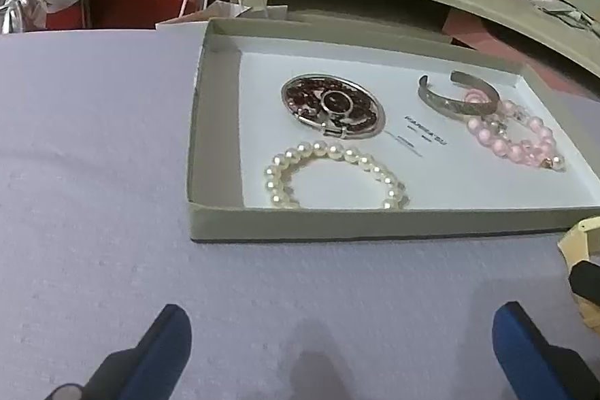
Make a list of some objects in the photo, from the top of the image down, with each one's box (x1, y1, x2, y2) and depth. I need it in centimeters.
1. silver cuff bracelet: [418, 71, 500, 119]; 30.1 cm
2. pink bead bracelet: [464, 90, 565, 171]; 29.3 cm
3. white pearl bracelet: [263, 140, 407, 210]; 22.0 cm

